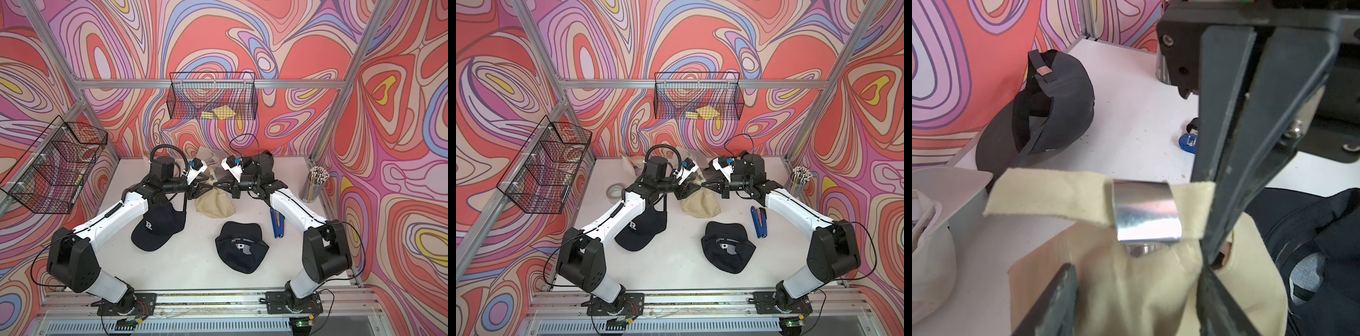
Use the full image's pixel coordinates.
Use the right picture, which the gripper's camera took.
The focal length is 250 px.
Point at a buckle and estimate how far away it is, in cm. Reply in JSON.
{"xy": [1145, 214], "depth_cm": 7.9}
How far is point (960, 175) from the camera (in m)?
0.411
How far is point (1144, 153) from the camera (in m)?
0.456
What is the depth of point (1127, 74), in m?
0.610
